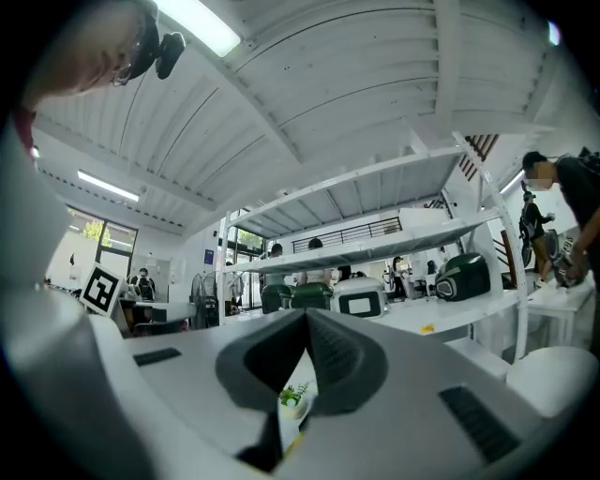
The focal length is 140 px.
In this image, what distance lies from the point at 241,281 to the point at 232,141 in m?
4.372

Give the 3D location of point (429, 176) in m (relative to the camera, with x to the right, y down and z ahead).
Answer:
(0.891, -0.438, 0.761)

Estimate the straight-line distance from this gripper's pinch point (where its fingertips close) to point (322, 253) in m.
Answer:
0.638

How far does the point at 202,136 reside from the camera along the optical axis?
49.89 inches

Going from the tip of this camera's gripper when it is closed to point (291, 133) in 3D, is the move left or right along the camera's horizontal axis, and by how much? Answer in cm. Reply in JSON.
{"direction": "left", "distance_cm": 15.1}

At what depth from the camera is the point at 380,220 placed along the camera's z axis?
595.6 cm

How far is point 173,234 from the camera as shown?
3107 mm

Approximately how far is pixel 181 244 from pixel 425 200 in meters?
5.090

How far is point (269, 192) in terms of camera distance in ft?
6.910

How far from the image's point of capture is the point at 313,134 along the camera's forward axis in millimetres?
1488

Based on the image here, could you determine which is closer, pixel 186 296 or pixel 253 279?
pixel 186 296

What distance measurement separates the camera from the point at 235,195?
89.95 inches

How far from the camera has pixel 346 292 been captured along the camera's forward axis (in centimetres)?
79.1

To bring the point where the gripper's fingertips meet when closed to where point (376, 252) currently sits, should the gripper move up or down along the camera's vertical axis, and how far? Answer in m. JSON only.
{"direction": "down", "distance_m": 0.048}

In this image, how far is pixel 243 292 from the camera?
4.565 metres

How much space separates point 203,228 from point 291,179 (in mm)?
2622

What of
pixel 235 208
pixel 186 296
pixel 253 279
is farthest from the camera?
pixel 253 279

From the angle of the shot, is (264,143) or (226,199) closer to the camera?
(264,143)

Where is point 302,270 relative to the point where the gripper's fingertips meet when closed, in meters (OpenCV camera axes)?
(-0.014, 0.284, 1.344)

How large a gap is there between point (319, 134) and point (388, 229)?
579.4 cm

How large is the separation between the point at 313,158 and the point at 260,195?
1.008 m

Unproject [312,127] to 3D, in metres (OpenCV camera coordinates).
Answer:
(0.096, -1.293, 1.395)

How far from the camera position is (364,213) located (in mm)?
1277

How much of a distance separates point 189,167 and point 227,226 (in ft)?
4.669

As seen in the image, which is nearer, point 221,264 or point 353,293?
point 353,293

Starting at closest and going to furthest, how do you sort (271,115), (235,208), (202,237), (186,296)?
(271,115)
(235,208)
(186,296)
(202,237)

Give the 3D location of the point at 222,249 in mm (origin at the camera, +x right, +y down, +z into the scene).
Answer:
(-738, 105, 1172)
